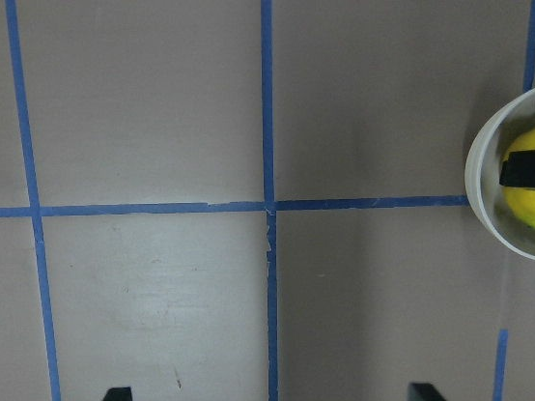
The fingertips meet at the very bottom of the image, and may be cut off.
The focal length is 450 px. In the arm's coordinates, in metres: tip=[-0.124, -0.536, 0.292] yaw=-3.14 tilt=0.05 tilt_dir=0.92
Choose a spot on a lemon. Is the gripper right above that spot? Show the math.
Lemon: at (522, 200)
Spot straight below the gripper: (255, 245)
Offset right in the picture ≈ 0.231 m
Offset up in the picture ≈ 0.046 m
Picture right, in the arm's axes = (cos(yaw), sin(yaw)) = (cos(-3.14), sin(-3.14)) = (-1.000, -0.002)
Picture up, in the arm's axes = (-sin(yaw), cos(yaw)) = (0.002, -1.000)
Move = offset right × picture right + offset up × picture up = 0.231 × (-1.000, -0.002) + 0.046 × (0.002, -1.000) = (-0.231, -0.046) m
Target = tip + move = (-0.124, -0.536) + (-0.231, -0.046) = (-0.355, -0.582) m
Length of the move = √((-0.231)² + (-0.046)²) = 0.236 m
Lined up (within 0.02 m)? 0.236 ≥ 0.02, so no
